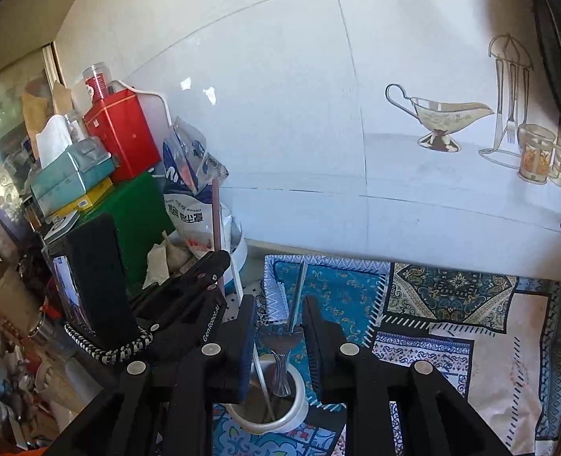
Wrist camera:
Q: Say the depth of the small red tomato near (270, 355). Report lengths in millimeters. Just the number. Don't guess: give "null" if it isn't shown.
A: null
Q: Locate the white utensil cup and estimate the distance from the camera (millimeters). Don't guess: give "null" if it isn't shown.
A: (266, 396), 245 millimeters
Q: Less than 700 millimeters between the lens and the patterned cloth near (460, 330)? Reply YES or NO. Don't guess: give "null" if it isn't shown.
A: YES
